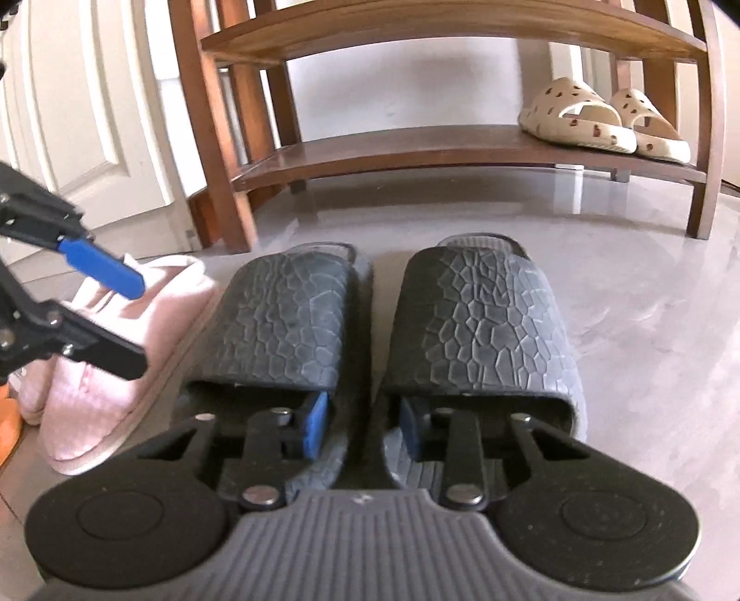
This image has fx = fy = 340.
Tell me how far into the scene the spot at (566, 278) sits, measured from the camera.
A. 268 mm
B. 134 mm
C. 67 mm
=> A
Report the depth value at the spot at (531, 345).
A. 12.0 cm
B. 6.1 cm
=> A
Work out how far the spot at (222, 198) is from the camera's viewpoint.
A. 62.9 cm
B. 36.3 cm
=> B
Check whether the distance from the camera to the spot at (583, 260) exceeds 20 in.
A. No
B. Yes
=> A
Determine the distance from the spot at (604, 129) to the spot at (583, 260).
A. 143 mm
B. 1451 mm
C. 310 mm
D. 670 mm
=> A
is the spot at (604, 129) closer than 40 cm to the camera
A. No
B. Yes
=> B
